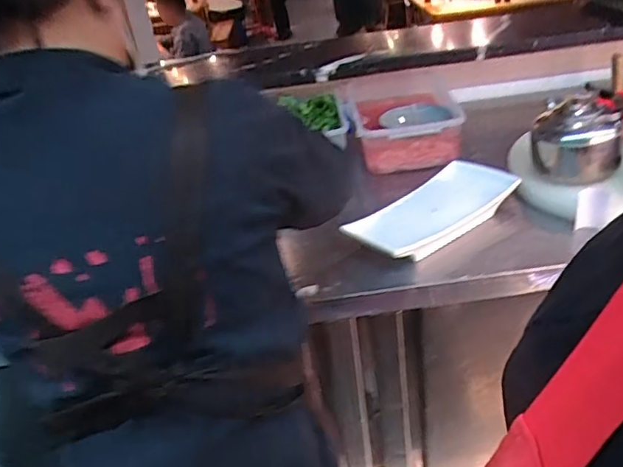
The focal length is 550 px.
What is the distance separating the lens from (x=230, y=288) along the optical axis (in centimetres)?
53.7

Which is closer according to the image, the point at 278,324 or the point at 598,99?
the point at 278,324

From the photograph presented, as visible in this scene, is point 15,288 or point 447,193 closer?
point 15,288

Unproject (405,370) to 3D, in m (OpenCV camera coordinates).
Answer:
(0.179, 0.260, 1.037)

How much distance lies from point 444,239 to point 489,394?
13.62 inches

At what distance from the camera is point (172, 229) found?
49.9 centimetres

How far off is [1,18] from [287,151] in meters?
0.285

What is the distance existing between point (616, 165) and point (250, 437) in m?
0.848

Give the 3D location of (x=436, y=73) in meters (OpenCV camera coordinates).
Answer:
(0.361, -0.463, 1.571)

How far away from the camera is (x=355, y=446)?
1.187m

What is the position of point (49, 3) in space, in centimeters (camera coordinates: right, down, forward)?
(-23.5, -20.8, 50.5)

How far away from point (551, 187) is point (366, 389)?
0.549 m

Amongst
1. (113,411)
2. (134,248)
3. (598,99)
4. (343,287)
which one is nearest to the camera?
(134,248)

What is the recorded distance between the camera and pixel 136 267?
0.498m

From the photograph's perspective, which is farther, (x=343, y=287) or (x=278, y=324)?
(x=343, y=287)

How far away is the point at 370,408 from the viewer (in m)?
1.157

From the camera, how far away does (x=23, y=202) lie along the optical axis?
0.493m

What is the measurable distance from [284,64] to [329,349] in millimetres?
799

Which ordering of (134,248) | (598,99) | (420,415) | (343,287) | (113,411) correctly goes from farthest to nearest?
(420,415) → (598,99) → (343,287) → (113,411) → (134,248)

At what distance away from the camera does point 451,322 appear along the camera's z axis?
0.964m

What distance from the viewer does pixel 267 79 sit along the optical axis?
1432 millimetres

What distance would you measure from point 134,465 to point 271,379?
183mm

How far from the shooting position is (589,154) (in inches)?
40.20
